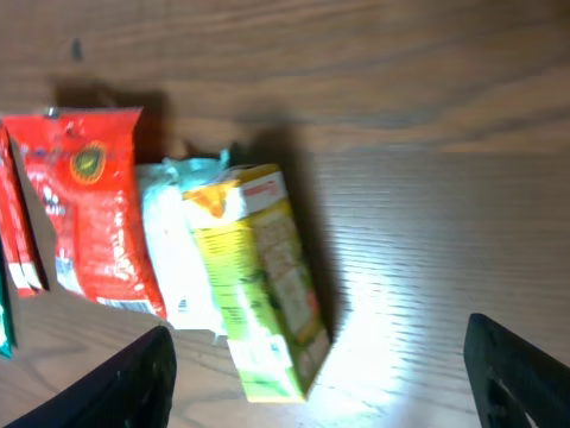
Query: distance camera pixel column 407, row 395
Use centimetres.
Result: roughly 25.1 cm
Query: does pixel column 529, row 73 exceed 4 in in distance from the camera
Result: yep
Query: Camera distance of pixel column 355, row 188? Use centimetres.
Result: roughly 23.2 cm
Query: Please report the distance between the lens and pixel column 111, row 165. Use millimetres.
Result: roughly 255 mm
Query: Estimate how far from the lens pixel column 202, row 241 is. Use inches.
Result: roughly 8.5 in
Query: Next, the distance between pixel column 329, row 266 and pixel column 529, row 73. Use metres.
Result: roughly 0.155 m
